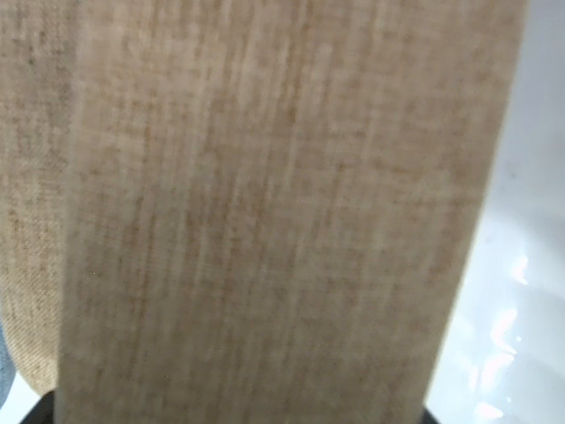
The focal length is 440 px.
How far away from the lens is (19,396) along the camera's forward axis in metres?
0.13

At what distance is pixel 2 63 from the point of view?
75mm

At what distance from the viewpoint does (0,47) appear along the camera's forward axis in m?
0.07

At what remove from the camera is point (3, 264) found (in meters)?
0.10

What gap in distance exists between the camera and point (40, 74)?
0.07 meters

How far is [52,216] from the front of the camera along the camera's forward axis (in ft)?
0.29
